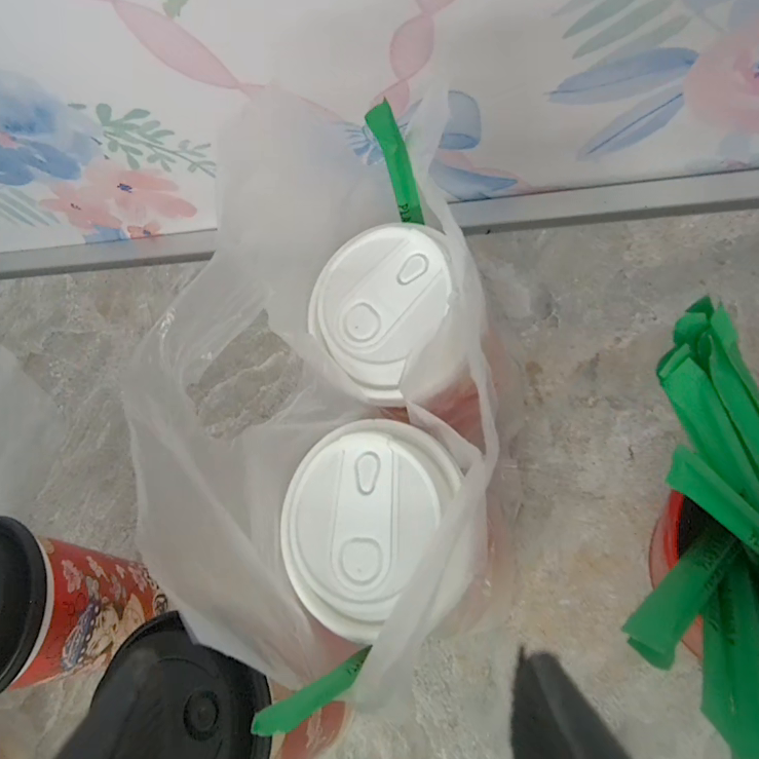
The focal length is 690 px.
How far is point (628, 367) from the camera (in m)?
0.463
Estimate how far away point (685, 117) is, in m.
0.461
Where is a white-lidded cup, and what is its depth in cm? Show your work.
Location: (371, 491)
Edges: (289, 484), (421, 554)
Apparent size = √((421 − 289)² + (554 − 484)²) = 149 px
Real size ≈ 6.8 cm
Depth = focal length × real size / apparent size = 690 × 6.8 / 149 = 31.5 cm
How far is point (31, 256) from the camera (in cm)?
69.6
